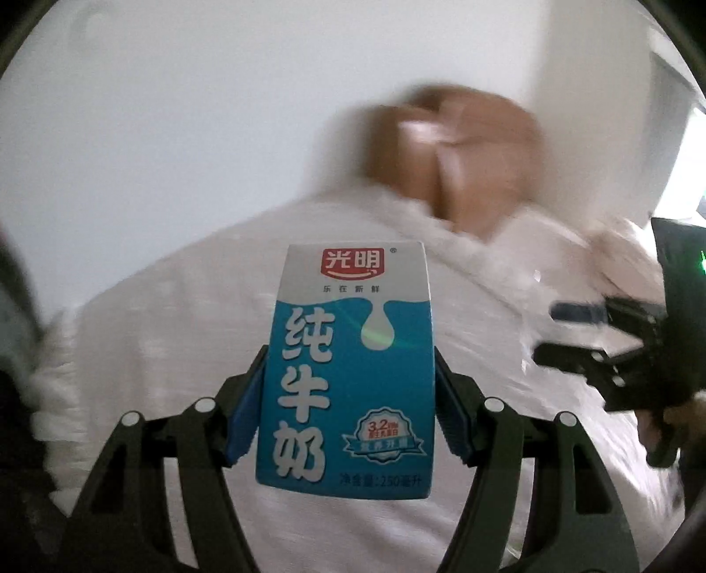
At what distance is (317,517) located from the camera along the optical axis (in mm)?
169

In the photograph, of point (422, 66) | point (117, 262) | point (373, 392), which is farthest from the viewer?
point (422, 66)

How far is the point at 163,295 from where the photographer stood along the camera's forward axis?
316 millimetres

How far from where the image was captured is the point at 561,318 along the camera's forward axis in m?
0.188

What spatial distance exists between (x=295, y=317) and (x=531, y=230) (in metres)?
1.462

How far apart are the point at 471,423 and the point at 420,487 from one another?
0.027 m

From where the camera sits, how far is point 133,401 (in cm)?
21.1

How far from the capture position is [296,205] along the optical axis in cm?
49.1

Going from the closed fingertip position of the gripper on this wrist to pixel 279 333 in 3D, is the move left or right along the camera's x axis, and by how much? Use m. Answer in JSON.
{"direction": "left", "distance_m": 0.027}

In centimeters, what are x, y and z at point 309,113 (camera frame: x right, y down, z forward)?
(-6.7, -29.8, 39.4)

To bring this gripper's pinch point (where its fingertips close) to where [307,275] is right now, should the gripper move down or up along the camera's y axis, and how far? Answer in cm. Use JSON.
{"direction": "up", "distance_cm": 4.0}

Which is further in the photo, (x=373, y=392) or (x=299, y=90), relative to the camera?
(x=299, y=90)

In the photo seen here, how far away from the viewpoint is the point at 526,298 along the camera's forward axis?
0.359 m

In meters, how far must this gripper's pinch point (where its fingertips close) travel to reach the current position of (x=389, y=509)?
0.170

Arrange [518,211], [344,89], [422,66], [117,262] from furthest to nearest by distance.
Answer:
[518,211] → [422,66] → [344,89] → [117,262]

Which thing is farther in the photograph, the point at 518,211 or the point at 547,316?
the point at 518,211

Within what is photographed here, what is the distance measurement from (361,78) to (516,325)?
1.664 ft

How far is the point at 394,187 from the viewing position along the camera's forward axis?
534mm

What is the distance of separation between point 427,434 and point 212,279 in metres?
0.349

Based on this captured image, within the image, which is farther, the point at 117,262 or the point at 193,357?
the point at 117,262

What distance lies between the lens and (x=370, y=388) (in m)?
0.087

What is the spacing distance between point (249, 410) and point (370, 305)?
0.059 metres

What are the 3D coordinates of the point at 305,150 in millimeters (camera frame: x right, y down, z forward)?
(-76, -244, 437)

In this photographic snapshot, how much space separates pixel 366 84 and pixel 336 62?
8.8 cm

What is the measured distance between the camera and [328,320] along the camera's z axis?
104 millimetres

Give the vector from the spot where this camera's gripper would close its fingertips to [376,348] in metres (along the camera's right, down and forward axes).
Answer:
(0.010, -0.013, -0.036)

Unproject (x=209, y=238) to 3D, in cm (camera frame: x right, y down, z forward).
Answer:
(-23.1, -8.2, 40.5)
